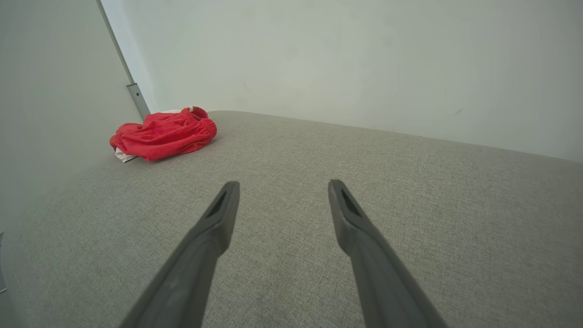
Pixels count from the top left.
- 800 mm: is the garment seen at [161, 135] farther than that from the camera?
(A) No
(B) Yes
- A
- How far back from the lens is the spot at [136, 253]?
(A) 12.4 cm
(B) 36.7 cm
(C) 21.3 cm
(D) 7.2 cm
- C
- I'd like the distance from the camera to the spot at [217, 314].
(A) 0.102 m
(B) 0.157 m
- B
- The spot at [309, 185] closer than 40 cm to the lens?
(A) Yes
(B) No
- A
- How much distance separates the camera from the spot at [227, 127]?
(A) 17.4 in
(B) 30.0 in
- A
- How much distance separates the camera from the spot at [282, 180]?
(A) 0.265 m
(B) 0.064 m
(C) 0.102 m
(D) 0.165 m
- A
